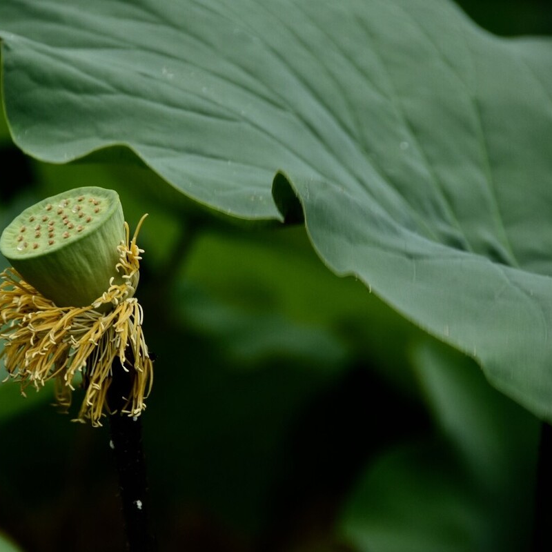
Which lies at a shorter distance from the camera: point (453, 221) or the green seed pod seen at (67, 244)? green seed pod seen at (67, 244)
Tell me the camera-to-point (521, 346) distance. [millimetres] 502
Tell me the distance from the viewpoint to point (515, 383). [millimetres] 492
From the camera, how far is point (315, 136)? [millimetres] 611
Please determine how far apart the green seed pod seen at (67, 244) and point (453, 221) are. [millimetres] 269
